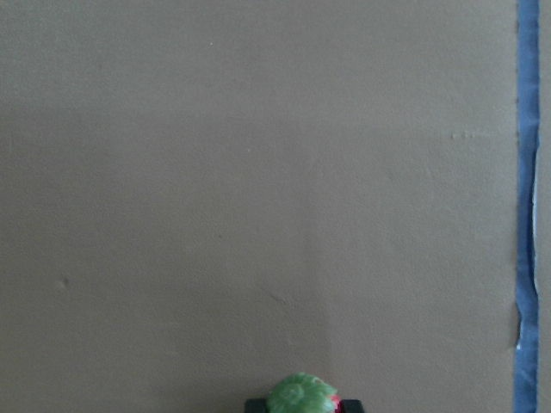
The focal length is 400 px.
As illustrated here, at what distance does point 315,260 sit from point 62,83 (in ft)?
0.466

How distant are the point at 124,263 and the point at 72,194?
40mm

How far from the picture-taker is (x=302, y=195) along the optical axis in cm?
17.5

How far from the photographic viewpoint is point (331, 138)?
0.178 meters

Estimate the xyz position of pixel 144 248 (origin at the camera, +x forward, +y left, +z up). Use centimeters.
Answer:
(17.5, 5.7, -1.7)

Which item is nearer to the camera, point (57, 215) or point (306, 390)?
point (306, 390)

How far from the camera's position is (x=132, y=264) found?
0.174m

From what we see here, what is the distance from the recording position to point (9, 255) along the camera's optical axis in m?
0.176

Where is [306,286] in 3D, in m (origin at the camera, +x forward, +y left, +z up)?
(0.170, -0.013, -0.033)

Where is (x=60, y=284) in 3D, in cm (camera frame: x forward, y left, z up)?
(17.4, 9.3, -3.3)

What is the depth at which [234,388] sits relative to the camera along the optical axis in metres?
0.166

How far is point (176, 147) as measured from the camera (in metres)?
0.180

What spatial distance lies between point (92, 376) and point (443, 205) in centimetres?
16.6

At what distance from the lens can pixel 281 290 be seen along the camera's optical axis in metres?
0.171

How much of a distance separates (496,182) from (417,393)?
96mm

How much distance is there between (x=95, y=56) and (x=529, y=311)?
0.223 m

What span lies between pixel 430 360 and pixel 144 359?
11.9cm

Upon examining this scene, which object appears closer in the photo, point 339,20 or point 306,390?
point 306,390

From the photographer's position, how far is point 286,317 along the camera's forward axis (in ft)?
0.555

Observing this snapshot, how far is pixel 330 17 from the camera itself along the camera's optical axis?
0.185 m

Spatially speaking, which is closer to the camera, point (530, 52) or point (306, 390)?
point (306, 390)
